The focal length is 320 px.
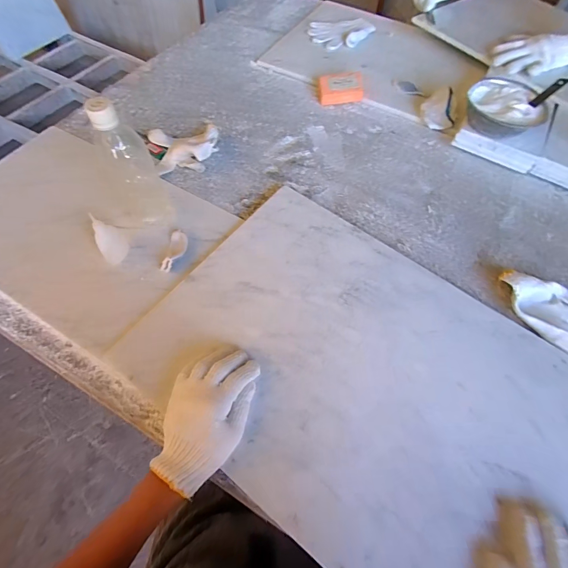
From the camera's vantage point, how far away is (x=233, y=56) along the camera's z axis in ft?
2.645

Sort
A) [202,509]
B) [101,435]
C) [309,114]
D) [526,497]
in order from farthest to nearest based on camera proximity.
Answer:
1. [101,435]
2. [309,114]
3. [202,509]
4. [526,497]

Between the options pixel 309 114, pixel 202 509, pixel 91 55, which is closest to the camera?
pixel 202 509

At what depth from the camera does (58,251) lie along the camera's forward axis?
0.519 metres

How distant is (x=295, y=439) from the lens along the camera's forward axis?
15.30 inches

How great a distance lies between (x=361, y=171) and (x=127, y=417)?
1.904 feet

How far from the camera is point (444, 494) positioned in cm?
36.8

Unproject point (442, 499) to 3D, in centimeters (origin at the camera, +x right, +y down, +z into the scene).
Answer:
(17.9, 24.4, 36.6)

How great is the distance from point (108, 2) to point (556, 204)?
2.689 m

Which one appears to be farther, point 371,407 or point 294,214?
point 294,214

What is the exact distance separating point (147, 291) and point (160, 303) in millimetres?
31

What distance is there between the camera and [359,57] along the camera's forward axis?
79.6 cm

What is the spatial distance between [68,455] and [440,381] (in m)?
1.256

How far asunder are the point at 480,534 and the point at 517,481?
7.6 cm

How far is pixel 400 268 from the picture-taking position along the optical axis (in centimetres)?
50.6

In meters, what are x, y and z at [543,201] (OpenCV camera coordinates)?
(0.497, -0.158, 0.615)

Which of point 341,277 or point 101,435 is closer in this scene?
point 341,277

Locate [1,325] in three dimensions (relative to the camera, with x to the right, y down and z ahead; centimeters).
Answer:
(-41.4, 6.1, 46.2)

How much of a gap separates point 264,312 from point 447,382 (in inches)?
10.34

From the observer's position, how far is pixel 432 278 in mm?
509

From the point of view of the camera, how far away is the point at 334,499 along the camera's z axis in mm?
363

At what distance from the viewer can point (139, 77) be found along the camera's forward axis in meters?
0.750
